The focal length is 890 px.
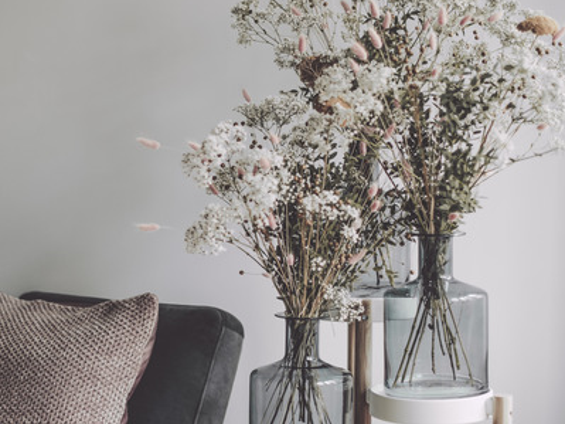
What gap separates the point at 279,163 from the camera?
1.52 m

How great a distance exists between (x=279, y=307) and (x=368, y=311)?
1.39ft

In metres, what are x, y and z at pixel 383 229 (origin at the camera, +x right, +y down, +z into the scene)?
(0.18, 0.03, 1.67)

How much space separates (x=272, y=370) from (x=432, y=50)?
0.66 metres

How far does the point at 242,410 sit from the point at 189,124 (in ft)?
2.39

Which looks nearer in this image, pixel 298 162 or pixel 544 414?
pixel 298 162

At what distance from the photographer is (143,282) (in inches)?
87.9

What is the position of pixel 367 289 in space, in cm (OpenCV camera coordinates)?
(17, 16, 189)

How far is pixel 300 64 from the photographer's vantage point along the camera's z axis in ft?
5.62

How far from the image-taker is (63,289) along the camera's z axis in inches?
87.4

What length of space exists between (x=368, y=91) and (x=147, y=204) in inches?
34.6

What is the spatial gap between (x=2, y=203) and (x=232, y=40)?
71cm

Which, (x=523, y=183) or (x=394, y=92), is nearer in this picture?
(x=394, y=92)

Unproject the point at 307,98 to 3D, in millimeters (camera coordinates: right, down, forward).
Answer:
(50, -228, 1811)

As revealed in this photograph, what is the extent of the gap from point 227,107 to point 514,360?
97cm

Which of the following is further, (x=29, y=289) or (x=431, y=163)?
(x=29, y=289)

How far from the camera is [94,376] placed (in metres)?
1.67

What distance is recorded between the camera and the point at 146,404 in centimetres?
180

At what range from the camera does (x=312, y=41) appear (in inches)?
86.1

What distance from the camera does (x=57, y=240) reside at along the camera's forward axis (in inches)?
87.1

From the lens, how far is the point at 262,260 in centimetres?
164
